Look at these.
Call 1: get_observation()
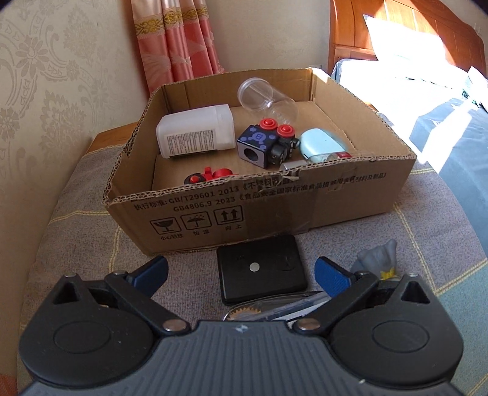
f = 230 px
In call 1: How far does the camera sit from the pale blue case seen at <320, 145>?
~0.220 meters

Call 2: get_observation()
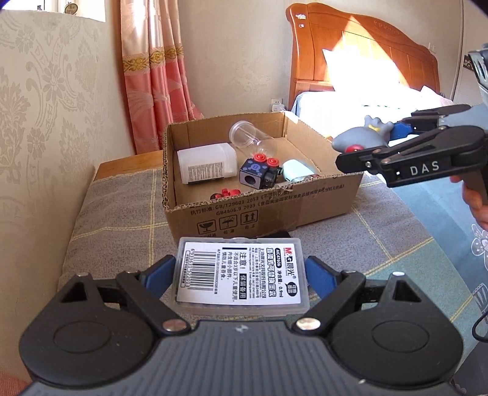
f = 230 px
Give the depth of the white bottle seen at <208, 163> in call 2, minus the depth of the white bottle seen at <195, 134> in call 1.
0.091 meters

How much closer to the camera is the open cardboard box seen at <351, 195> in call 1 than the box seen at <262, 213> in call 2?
0.089 meters

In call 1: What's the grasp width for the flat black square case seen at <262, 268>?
~0.067 meters

